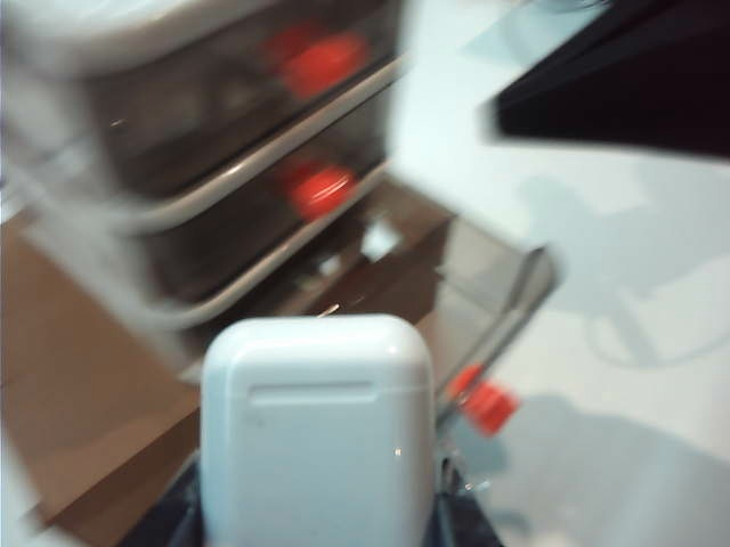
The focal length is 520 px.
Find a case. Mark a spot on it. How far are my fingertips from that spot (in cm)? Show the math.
Where the fingertips would meet: pixel (324, 482), depth ≈ 9.5 cm
Case: pixel (317, 433), depth ≈ 9.1 cm
Ahead = object depth − fingertip depth = 9.1 − 9.5 = -0.4 cm
Right of the fingertips ≈ -0.1 cm
Down from the fingertips ≈ -1.0 cm
Straight-line distance = √(ahead² + right² + down²) = √((-0.4)² + (-0.1)² + (-1.0)²) = 1.1 cm
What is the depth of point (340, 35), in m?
0.181
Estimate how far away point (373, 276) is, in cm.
27.8
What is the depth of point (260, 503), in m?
0.090
